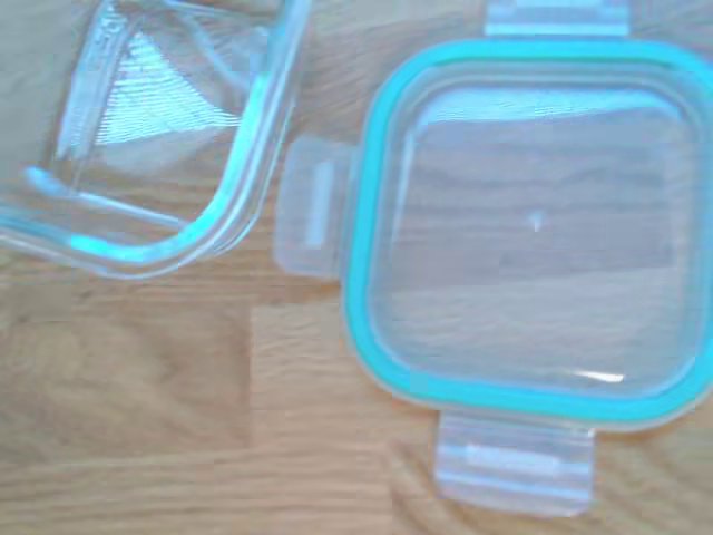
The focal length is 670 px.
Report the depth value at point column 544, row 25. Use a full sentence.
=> In camera coordinates, point column 544, row 25 has a depth of 244 millimetres.
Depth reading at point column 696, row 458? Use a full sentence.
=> The depth of point column 696, row 458 is 217 millimetres.
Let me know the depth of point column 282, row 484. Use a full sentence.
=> Point column 282, row 484 sits 240 millimetres from the camera.
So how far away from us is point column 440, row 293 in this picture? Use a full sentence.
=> Measured from the camera, point column 440, row 293 is 237 millimetres away.
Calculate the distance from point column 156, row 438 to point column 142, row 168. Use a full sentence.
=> The direct distance between point column 156, row 438 and point column 142, row 168 works out to 105 millimetres.
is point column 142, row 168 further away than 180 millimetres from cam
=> yes
